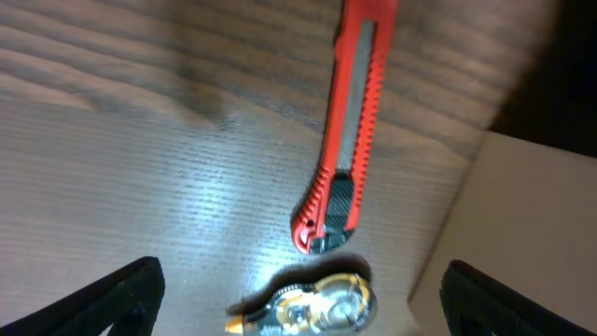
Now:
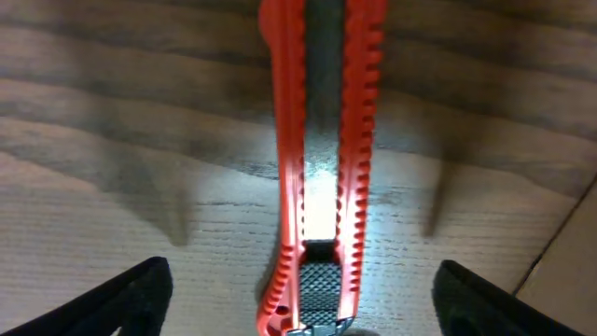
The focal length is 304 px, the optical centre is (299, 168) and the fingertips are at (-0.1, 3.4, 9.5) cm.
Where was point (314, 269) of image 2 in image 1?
[340, 183]
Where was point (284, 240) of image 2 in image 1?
[322, 166]
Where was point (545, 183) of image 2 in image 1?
[455, 150]
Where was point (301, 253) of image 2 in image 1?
[333, 176]
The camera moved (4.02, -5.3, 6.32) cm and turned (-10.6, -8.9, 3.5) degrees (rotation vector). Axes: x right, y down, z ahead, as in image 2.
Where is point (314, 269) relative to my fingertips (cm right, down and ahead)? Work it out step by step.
Match in image 1: (340, 183)
Lens distortion: small
With the camera's turn undone = (340, 183) rotated by (10.6, 8.9, -3.5) degrees = (389, 122)
Shift in y = 122 − 269 = -147 px
Pixels from centre = 122 − 168 = -46 px
Depth = (focal length × move down − pixels from centre × move ahead) ÷ shift = (304 × (-5.3) − (-46) × 6.32) ÷ (-147) = (-1611.2 − (-290.72)) ÷ (-147) = -1320.48 ÷ (-147) = 9.0 cm
Right of the camera = (x − centre x) × depth ÷ focal length = (314 − 299) × 9.0 ÷ 304 = 0.4 cm
Down from the camera = (y − centre y) × depth ÷ focal length = (269 − 168) × 9.0 ÷ 304 = 3.0 cm
Offset = (right, down, depth) − fingertips = (0.4, 3.0, 9.0) − (-0.1, 3.4, 9.5) = (0.5, -0.4, -0.5) cm
Between the fingers? yes
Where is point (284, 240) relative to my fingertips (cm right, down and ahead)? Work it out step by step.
Match in image 1: (322, 166)
Lens distortion: small
With the camera's turn undone = (322, 166) rotated by (10.6, 8.9, -3.5) degrees = (370, 105)
Shift in y = 105 − 240 = -135 px
Pixels from centre = 105 − 168 = -63 px
Depth = (focal length × move down − pixels from centre × move ahead) ÷ shift = (304 × (-5.3) − (-63) × 6.32) ÷ (-135) = (-1611.2 − (-398.16)) ÷ (-135) = -1213.04 ÷ (-135) = 9.0 cm
Right of the camera = (x − centre x) × depth ÷ focal length = (284 − 299) × 9.0 ÷ 304 = -0.4 cm
Down from the camera = (y − centre y) × depth ÷ focal length = (240 − 168) × 9.0 ÷ 304 = 2.1 cm
Offset = (right, down, depth) − fingertips = (-0.4, 2.1, 9.0) − (-0.1, 3.4, 9.5) = (-0.3, -1.3, -0.5) cm
Between the fingers? maybe
